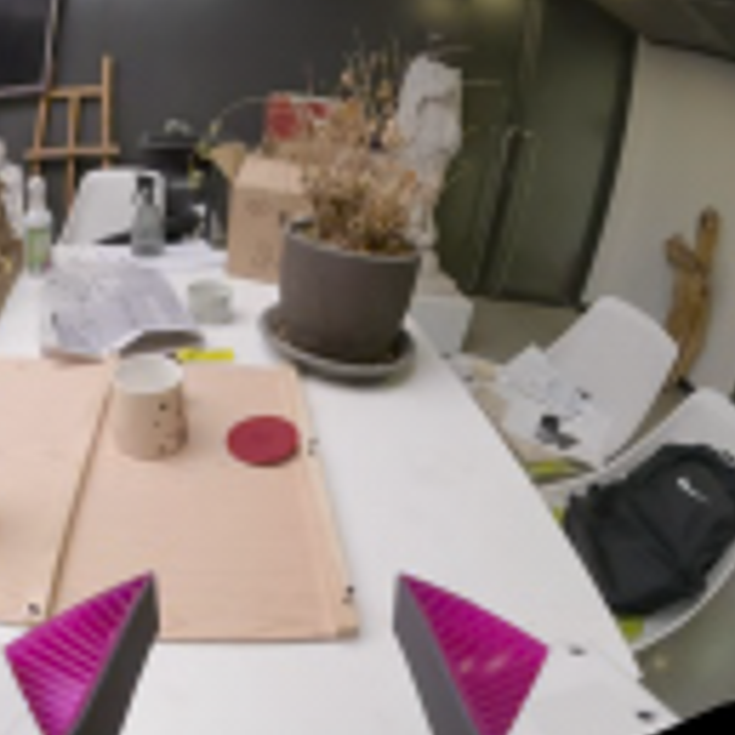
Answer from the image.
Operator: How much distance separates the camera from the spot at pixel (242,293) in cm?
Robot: 102 cm
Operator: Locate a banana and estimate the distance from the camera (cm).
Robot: no banana in this image
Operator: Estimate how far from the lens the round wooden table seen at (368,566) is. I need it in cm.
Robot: round wooden table not visible
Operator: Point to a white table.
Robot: (498,561)
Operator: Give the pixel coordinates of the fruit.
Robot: not in frame
